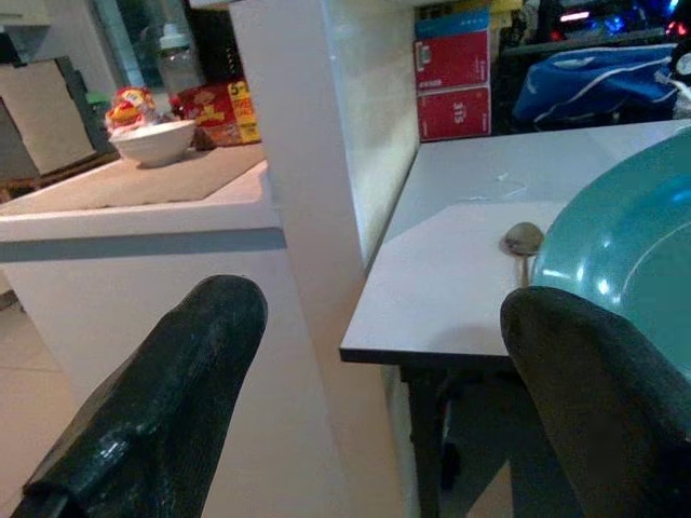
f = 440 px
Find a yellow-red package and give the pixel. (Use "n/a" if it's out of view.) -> 221,110
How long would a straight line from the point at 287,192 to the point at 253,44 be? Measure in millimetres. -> 142 millimeters
